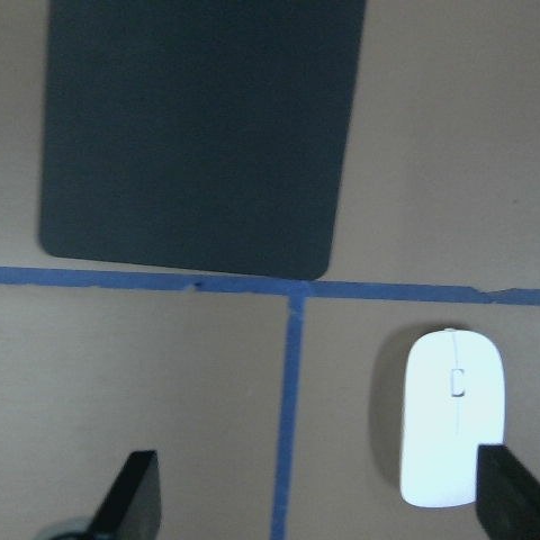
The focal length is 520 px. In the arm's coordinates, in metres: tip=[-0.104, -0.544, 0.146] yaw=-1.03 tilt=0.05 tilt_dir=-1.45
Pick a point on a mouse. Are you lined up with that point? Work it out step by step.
Mouse: at (455, 388)
Spot straight below the gripper: (286, 337)
Gap right in the image ≈ 0.094 m
Gap up in the image ≈ -0.028 m
Image right, in the arm's axes = (cos(yaw), sin(yaw)) = (cos(-1.03), sin(-1.03)) = (0.515, -0.857)
Image up, in the arm's axes = (-sin(yaw), cos(yaw)) = (0.857, 0.515)
Move = gap right × image right + gap up × image up = 0.094 × (0.515, -0.857) + (-0.028) × (0.857, 0.515) = (0.024, -0.095) m
Goal = tip + move = (-0.104, -0.544) + (0.024, -0.095) = (-0.080, -0.639) m
Distance to move = √(0.024² + (-0.095)²) = 0.098 m
Lined up (within 0.02 m)? 0.098 ≥ 0.02, so no
